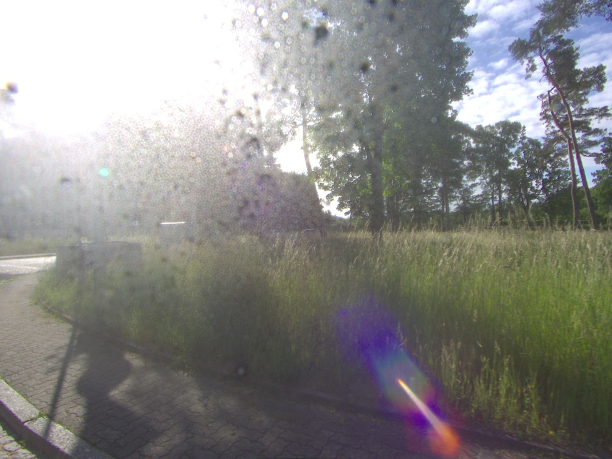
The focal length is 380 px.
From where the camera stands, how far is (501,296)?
339 cm

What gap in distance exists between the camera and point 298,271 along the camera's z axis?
4.64m

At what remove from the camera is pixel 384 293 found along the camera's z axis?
4225 millimetres

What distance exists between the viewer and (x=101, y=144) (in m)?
9.13

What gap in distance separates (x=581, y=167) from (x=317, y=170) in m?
31.1

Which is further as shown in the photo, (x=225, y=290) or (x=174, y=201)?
(x=174, y=201)

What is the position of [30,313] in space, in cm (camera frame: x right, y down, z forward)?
(-497, 145, 663)

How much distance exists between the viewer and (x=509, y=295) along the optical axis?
10.7 feet

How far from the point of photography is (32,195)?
2102 inches

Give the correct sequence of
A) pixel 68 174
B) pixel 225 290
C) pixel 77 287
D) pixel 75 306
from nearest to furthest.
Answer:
pixel 225 290, pixel 75 306, pixel 77 287, pixel 68 174

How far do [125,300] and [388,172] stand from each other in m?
16.6

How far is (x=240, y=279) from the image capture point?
505 centimetres

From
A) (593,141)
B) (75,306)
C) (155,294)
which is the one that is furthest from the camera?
(593,141)

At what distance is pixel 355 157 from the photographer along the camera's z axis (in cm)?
2092

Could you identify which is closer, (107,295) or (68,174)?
(107,295)

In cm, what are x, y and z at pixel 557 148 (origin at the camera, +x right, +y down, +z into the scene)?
(3036, -937, 4629)

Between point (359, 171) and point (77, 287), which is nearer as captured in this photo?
point (77, 287)

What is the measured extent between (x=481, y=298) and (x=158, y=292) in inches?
177

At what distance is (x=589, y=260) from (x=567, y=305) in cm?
60

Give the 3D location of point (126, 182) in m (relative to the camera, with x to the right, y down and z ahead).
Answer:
(-22.60, -5.74, 46.93)

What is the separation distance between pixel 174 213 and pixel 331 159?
40.5m

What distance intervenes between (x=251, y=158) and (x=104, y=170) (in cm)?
1651

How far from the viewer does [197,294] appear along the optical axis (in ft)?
16.4
